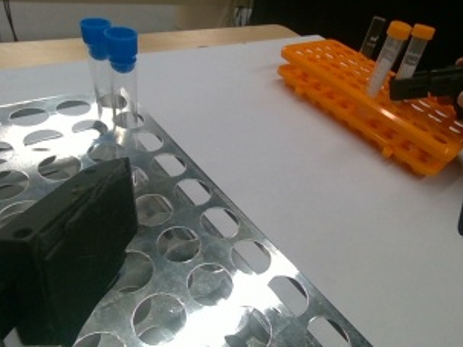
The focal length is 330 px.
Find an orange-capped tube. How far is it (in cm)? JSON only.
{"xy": [399, 29], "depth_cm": 32.3}
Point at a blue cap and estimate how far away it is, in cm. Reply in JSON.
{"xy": [119, 35], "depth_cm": 16.8}
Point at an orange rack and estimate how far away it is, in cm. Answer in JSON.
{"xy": [420, 136], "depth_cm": 34.1}
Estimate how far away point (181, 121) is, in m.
0.341
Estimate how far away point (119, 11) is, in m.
1.718
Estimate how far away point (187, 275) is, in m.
0.138
